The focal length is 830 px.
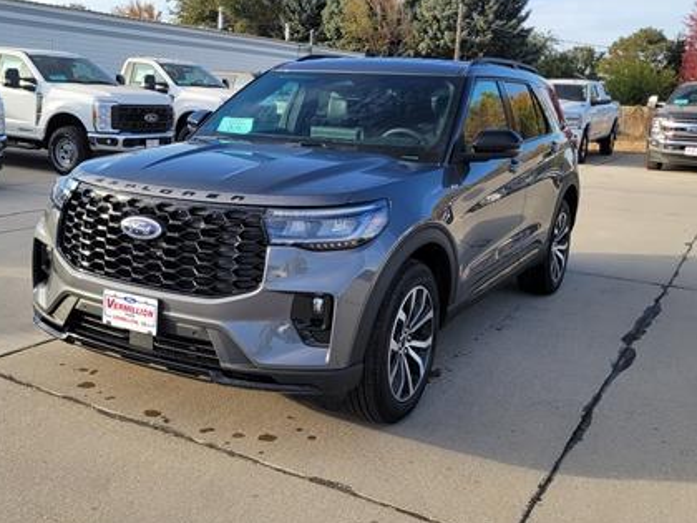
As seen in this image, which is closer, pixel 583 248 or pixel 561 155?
pixel 561 155

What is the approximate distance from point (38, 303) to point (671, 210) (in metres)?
9.99

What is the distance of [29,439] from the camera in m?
3.56

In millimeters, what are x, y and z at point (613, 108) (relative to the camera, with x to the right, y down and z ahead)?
(6855, -3975, 21827)

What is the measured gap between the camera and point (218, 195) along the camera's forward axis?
11.5 ft

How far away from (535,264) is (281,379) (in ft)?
10.6

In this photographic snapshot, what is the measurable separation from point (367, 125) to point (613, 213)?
7.47 m

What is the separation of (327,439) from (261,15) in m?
61.0

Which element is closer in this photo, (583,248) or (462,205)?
(462,205)

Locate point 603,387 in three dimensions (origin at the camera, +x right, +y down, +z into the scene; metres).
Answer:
(1.38, 0.68, 4.64)

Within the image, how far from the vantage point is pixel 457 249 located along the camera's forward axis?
14.2 feet

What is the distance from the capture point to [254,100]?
5.11 metres

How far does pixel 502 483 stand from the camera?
3505 millimetres

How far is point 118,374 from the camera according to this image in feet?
14.1

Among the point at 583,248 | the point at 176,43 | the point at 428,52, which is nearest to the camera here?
the point at 583,248

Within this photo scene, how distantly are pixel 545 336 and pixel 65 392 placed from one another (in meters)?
3.05

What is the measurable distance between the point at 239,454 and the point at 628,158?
19656mm

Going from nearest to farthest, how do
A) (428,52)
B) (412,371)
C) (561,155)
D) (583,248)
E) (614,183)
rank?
(412,371)
(561,155)
(583,248)
(614,183)
(428,52)

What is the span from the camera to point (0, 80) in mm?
13207

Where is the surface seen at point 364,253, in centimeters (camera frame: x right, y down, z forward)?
(6, -4, 351)

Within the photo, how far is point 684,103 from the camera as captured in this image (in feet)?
57.7

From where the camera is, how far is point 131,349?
3.59m
